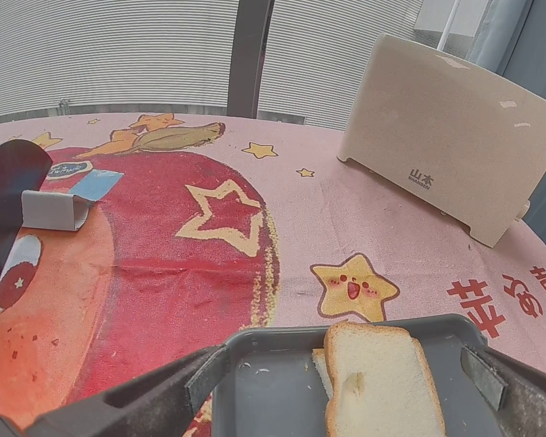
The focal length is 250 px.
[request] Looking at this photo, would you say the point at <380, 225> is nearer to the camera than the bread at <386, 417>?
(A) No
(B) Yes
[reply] A
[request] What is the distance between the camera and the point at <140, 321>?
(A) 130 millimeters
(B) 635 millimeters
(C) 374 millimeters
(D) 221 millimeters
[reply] A
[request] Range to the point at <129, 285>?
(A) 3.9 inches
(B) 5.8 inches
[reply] B
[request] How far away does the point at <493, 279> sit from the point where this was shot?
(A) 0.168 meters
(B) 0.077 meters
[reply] A
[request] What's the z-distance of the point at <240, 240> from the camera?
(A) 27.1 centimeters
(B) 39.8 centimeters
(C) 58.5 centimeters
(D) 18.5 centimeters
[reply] D
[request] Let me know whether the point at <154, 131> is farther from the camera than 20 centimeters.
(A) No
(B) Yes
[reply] B
